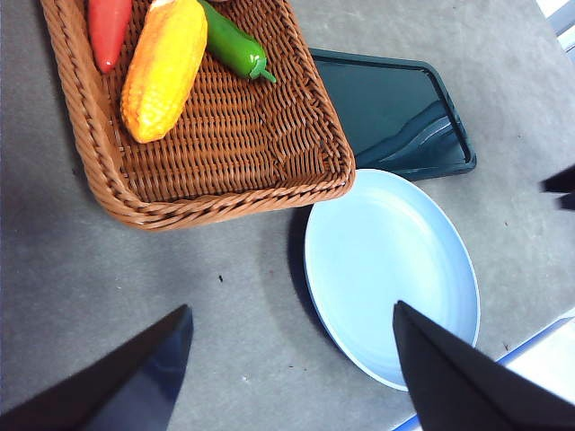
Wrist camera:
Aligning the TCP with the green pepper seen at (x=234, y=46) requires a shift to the left.
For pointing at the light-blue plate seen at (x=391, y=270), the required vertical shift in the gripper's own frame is down.
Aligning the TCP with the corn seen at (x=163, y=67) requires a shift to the left.
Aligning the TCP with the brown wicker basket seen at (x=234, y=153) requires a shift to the left.
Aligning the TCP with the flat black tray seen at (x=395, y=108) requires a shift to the right.
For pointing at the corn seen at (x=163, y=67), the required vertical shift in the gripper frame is up.
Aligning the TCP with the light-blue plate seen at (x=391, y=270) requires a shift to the right.
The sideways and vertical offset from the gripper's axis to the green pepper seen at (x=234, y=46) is 5.2 centimeters left and 8.5 centimeters up.
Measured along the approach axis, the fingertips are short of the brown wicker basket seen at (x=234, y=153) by 23.7 centimeters.
